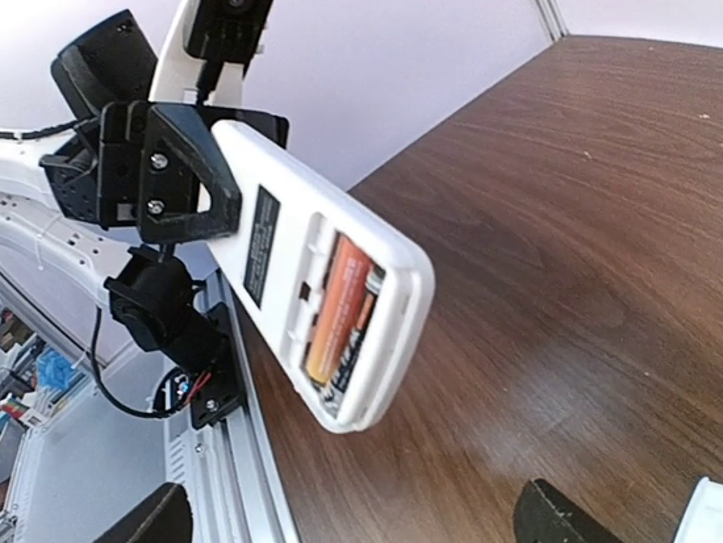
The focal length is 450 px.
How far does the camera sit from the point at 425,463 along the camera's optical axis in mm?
277

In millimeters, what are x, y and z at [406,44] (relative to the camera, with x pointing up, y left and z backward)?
(358, -74, -640)

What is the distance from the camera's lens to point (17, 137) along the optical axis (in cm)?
31.6

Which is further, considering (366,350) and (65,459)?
(65,459)

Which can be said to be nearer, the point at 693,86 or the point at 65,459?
the point at 693,86

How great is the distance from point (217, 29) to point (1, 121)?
0.527 m

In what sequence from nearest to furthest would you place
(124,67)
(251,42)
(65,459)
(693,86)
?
(251,42) → (124,67) → (693,86) → (65,459)

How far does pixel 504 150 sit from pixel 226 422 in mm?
431

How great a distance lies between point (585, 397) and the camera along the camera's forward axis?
0.248 metres

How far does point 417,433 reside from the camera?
29.7 centimetres

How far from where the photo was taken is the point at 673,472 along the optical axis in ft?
0.602

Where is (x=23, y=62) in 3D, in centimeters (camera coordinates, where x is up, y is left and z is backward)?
(28.8, 46.0, -43.9)

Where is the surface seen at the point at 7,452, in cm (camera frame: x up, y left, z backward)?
(-68.5, 132.7, -120.7)

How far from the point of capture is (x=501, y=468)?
0.807ft

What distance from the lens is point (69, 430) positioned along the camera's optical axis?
1.912ft

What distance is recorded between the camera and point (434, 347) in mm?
347

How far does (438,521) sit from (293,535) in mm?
110

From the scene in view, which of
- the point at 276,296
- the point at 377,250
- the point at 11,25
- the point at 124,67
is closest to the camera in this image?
the point at 377,250

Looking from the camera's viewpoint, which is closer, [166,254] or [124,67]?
[124,67]

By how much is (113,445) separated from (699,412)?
1.993 ft

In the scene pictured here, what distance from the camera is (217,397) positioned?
1.411 feet

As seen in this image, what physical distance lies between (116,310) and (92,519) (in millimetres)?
259

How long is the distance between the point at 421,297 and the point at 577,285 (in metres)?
0.264
